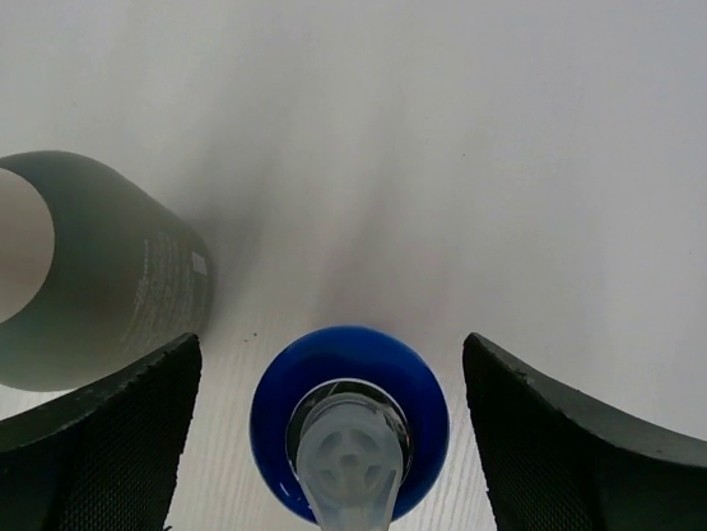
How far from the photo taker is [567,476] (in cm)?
8.1

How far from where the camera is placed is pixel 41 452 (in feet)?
0.221

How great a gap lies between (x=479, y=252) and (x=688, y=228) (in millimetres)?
118

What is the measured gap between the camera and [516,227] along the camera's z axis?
0.280m

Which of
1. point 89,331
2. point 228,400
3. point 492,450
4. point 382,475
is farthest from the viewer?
point 228,400

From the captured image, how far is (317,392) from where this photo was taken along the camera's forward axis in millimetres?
117

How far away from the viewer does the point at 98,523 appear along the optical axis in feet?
0.273

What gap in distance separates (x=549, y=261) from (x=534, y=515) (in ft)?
0.665

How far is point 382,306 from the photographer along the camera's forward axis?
0.272m

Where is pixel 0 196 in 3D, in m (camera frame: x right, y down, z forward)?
(-0.092, -0.018, 0.127)

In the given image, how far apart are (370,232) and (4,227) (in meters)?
0.184

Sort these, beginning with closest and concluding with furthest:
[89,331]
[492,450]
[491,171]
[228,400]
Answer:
[492,450]
[89,331]
[228,400]
[491,171]

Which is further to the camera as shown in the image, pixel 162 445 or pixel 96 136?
pixel 96 136

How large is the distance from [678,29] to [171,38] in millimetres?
303

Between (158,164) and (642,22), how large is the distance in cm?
29.8

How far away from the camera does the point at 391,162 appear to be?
28.6 centimetres

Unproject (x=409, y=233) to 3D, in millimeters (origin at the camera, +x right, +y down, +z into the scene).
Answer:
(31, -18, 279)

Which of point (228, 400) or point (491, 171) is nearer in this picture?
point (228, 400)

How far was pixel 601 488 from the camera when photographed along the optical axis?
0.071 m

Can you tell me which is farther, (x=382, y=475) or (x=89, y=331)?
(x=89, y=331)

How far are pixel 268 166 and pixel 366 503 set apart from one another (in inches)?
8.72

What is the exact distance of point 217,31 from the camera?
299mm

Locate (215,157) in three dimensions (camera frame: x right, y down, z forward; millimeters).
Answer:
(-79, -62, 286)
